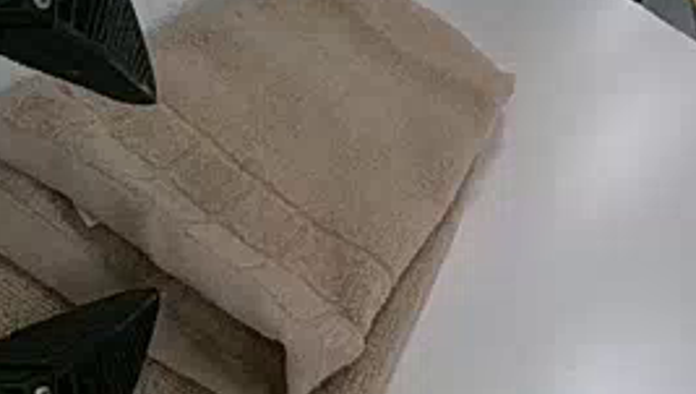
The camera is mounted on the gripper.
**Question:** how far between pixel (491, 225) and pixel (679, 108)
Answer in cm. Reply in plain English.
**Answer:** Looks like 31.5 centimeters.

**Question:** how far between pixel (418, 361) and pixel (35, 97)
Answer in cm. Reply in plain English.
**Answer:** Looks like 19.1 centimeters.

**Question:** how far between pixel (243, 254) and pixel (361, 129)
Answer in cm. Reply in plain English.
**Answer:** Looks like 10.8 centimeters.

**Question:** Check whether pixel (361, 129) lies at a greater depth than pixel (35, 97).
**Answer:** yep

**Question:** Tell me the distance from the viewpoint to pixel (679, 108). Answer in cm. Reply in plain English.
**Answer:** Maybe 51.1 centimeters.

